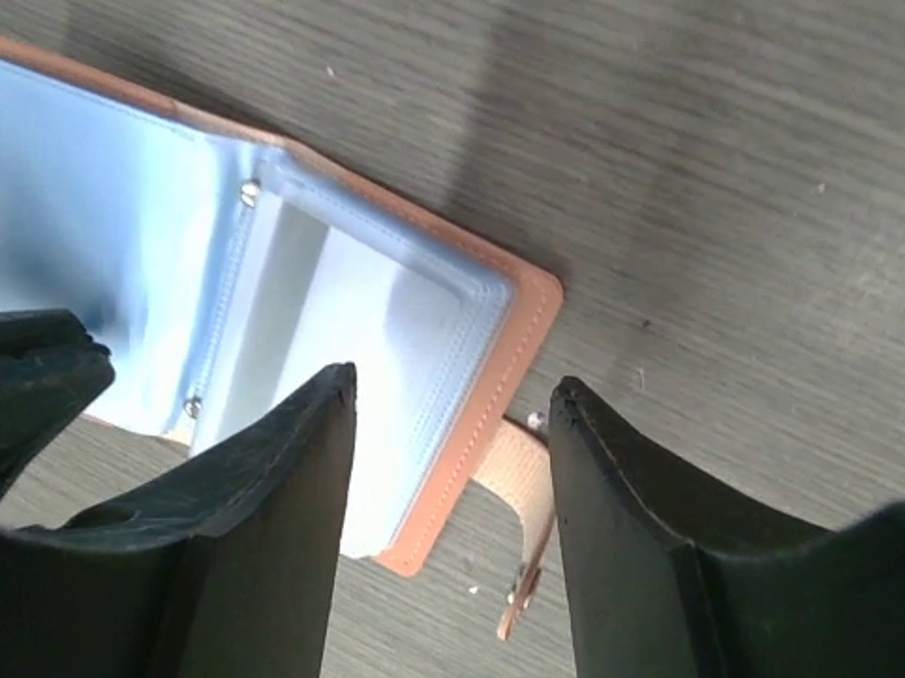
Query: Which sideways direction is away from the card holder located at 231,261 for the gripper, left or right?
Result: right
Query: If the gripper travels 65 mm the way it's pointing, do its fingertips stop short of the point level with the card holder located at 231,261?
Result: No
